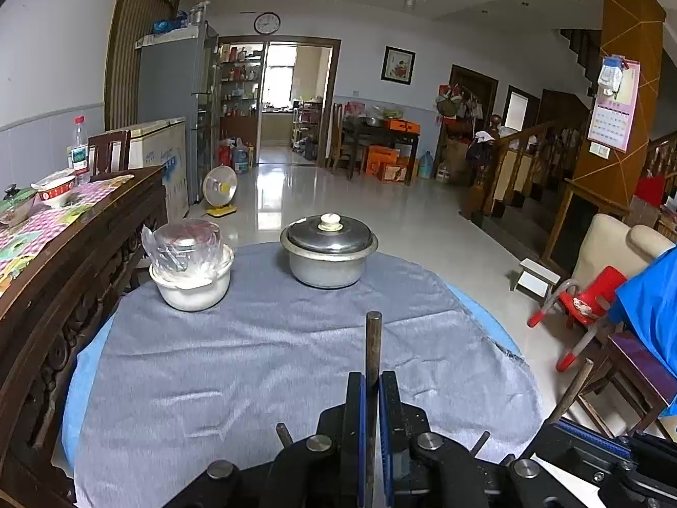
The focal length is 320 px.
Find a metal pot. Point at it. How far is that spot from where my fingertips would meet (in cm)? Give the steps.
Where the fingertips would meet: pixel (365, 382), depth ≈ 13.1 cm
Metal pot: pixel (328, 247), depth ≈ 64.3 cm
Ahead = object depth - fingertip depth = 64.3 - 13.1 = 51.2 cm
Right of the fingertips ≈ -7.7 cm
Down from the fingertips ≈ -14.3 cm
Distance = √(ahead² + right² + down²) = √(51.2² + (-7.7)² + (-14.3)²) = 53.7 cm
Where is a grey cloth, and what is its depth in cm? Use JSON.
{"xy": [188, 391], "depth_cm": 41.9}
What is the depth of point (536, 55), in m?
3.620
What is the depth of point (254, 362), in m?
0.496
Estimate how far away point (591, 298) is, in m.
1.512
